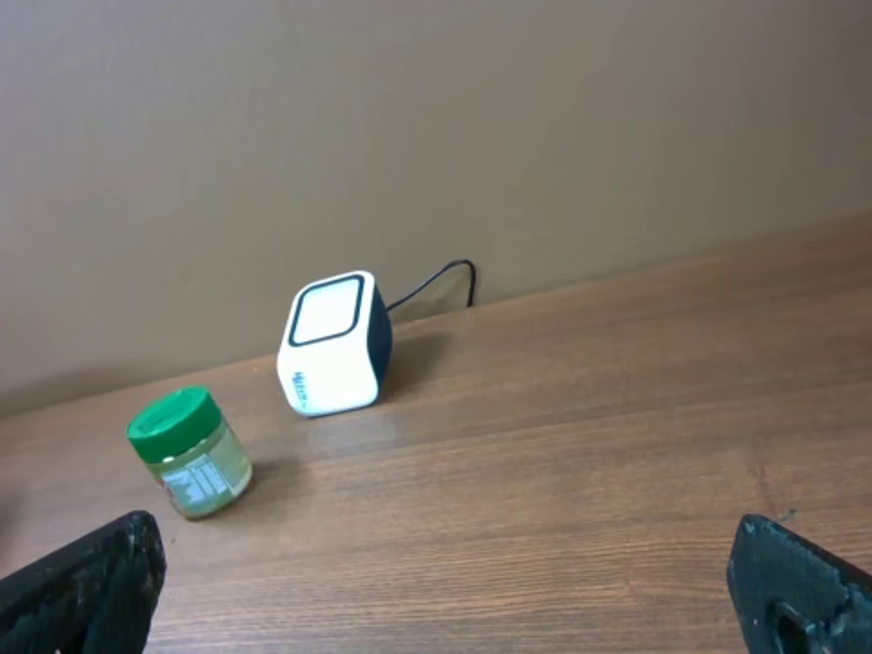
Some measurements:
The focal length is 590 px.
Q1. Let me know the depth of the green-lidded jar.
A1. 16.8 inches or so.

Q2. Estimate the actual length of the green-lidded jar.
A2. That's around 3.8 inches.

Q3. Planning a pinch grasp on the white barcode scanner: how wide is it?
A3. I'd put it at 4.2 inches.

Q4. Not the length, the width: how wide is the green-lidded jar?
A4. I'd estimate 2.5 inches.

Q5. How far from the camera would you say the white barcode scanner is?
A5. It's 20.6 inches away.

